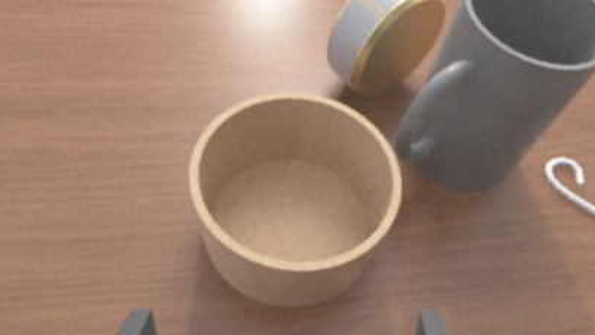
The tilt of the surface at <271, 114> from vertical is 1°.
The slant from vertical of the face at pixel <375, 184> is 2°.
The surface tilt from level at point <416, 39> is 90°.
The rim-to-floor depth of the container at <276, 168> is 5.7 cm.
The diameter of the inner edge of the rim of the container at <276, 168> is 10.1 cm.
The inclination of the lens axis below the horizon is 55°.
